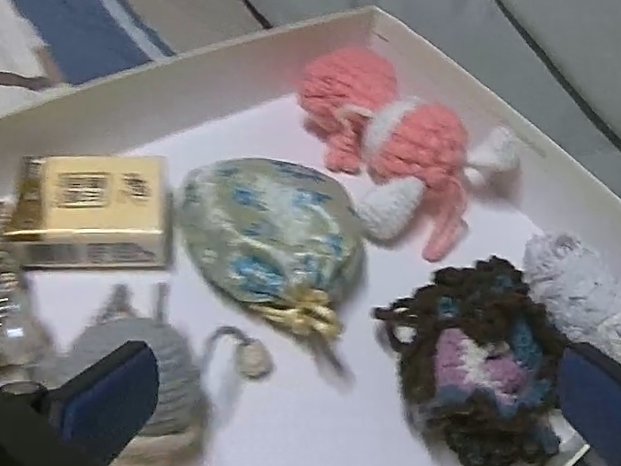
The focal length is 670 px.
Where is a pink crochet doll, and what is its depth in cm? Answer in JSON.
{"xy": [412, 145], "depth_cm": 33.3}
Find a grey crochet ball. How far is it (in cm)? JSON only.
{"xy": [178, 400], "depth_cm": 22.3}
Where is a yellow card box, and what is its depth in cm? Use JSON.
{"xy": [83, 210], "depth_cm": 28.5}
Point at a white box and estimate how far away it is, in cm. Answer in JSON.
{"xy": [307, 449], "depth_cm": 25.6}
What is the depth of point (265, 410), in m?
0.264
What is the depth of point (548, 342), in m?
0.245
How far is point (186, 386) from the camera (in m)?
0.227
